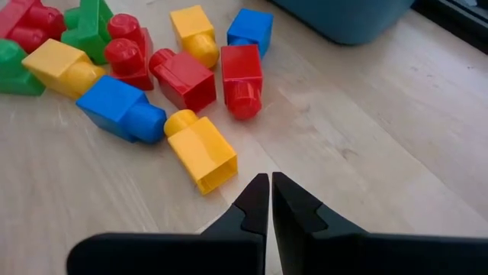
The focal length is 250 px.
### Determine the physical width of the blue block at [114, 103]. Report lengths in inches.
1.5 in

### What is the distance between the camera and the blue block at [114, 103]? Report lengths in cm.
17.7 cm

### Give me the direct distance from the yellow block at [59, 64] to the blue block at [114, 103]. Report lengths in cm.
6.6 cm

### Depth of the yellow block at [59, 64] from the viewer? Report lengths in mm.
195 mm

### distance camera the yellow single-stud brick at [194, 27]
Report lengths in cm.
21.8 cm

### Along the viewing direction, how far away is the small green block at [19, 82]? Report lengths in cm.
20.3 cm

